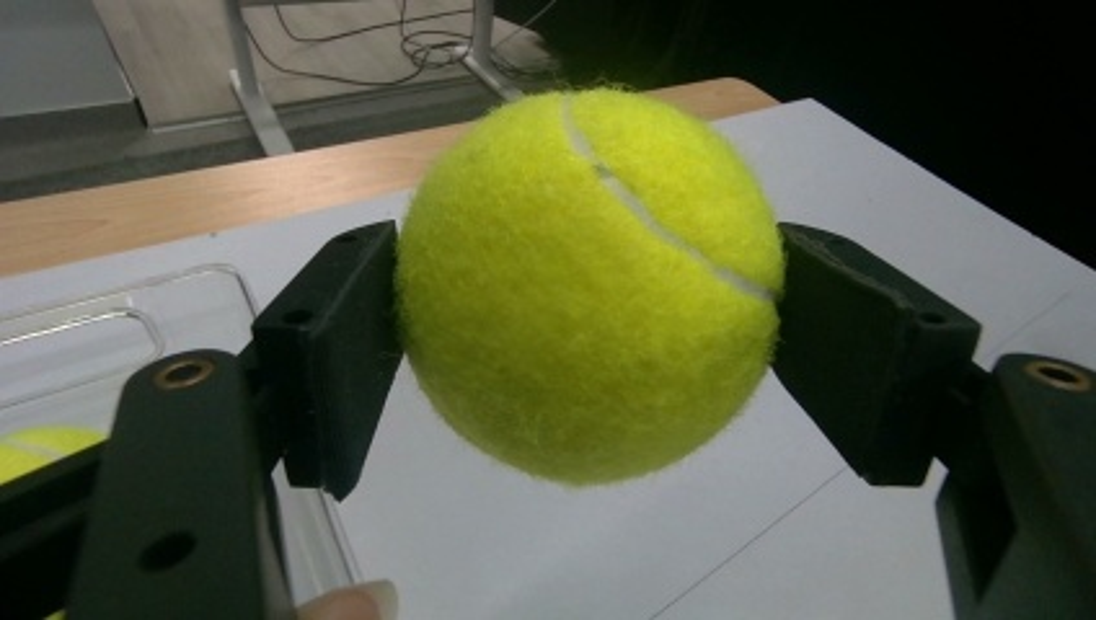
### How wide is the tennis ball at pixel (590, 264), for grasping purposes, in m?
0.066 m

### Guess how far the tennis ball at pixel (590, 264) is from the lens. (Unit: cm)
8.1 cm

